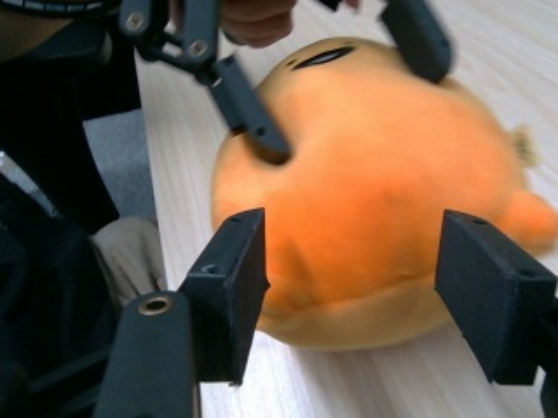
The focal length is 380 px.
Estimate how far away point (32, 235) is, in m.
0.324
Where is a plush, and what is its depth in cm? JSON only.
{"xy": [401, 143], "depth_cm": 11.8}
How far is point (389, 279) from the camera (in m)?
0.119
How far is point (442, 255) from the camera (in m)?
0.093
